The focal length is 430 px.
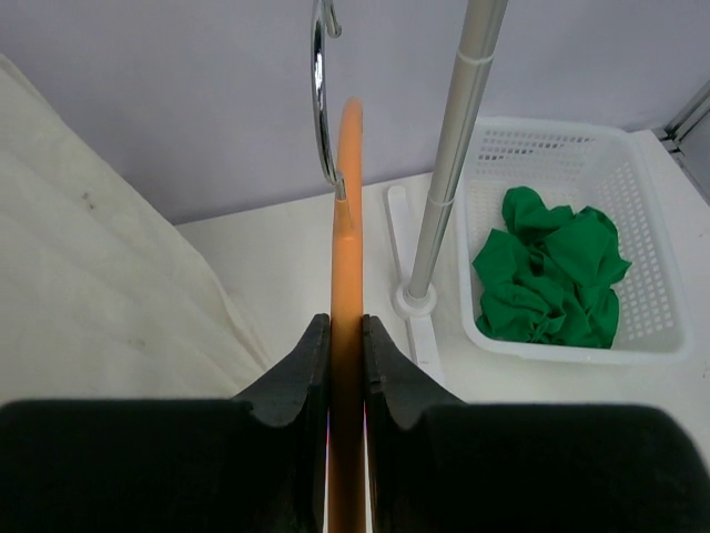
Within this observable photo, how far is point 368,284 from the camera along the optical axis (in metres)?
0.61

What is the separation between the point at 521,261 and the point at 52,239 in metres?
0.50

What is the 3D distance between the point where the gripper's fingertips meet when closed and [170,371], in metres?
0.23

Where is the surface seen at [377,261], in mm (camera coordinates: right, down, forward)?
(31, -13, 631)

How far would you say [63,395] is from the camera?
0.20 metres

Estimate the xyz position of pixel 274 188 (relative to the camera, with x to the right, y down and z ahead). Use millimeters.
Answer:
(-123, -124, 650)

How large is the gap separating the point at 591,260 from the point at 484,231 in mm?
180

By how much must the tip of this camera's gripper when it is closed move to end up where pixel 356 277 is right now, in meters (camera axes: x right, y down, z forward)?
(0.002, -0.017, 0.004)

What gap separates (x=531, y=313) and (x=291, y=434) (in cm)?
48.3

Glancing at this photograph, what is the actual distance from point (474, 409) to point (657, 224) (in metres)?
0.64

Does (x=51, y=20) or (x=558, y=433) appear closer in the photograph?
(x=558, y=433)

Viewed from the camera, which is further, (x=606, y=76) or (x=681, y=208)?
(x=681, y=208)

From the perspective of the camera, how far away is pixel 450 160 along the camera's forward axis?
0.32 m

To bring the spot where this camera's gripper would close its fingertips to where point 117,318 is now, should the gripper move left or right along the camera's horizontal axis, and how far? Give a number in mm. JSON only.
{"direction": "left", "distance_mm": 158}

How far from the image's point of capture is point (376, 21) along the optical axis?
451mm

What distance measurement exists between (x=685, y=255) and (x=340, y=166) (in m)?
0.69

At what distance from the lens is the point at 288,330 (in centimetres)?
58.2

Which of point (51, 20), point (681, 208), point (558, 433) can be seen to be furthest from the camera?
point (681, 208)

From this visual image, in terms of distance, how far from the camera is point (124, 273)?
0.35 meters

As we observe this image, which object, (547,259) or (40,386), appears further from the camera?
(547,259)

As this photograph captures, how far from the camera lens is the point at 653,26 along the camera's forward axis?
56.4cm

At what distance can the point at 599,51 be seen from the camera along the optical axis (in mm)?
576

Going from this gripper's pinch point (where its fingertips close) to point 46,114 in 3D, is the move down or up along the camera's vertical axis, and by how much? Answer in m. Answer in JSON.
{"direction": "up", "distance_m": 0.147}

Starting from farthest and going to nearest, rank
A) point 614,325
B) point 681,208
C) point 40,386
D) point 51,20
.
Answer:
point 681,208 > point 614,325 > point 51,20 > point 40,386

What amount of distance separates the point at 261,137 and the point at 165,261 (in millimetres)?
202

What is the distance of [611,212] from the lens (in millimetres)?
626

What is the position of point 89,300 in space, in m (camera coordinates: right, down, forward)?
(-0.165, 0.018, 0.264)
